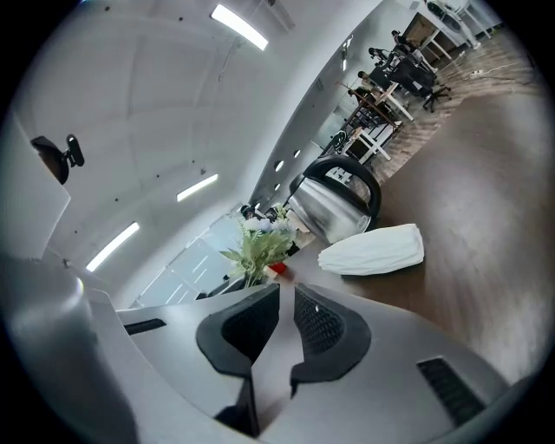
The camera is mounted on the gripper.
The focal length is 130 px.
Which one is less deep in the scene, the white vase @ [373, 250] or the surface at [273, 231]?

the white vase @ [373, 250]

Looking at this photo, what's the depth of the surface at [331, 199]?

around 255 millimeters

I'm checking: the surface at [278, 166] further than 3800 millimeters from the camera? Reply YES or NO.

YES

does the surface at [359, 256] exceed 100 millimeters in distance from the camera
Reply YES or NO.

YES

